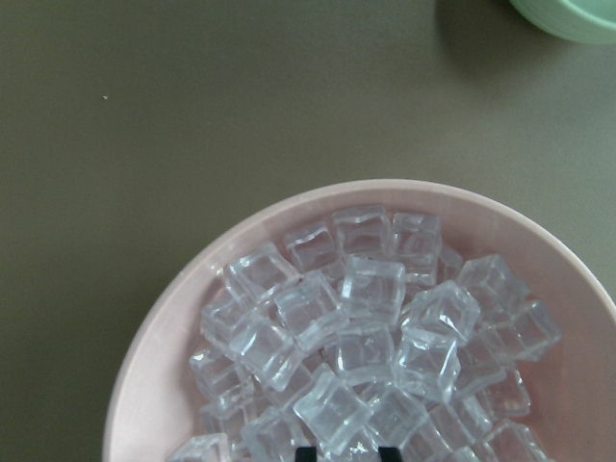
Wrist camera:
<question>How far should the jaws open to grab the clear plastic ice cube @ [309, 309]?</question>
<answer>0.026 m</answer>
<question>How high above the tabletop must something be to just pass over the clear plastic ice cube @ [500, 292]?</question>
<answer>0.065 m</answer>
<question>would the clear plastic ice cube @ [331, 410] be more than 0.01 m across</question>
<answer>Yes</answer>
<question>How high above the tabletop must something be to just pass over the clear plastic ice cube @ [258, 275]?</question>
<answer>0.061 m</answer>
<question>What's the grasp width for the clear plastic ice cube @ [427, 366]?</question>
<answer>0.029 m</answer>
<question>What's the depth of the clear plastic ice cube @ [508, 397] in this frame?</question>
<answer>0.214 m</answer>
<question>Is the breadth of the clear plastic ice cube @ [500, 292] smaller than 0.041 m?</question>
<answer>Yes</answer>
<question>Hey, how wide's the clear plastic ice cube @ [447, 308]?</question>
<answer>0.029 m</answer>
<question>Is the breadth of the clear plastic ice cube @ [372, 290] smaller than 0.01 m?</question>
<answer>No</answer>
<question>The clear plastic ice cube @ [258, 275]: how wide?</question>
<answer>0.027 m</answer>
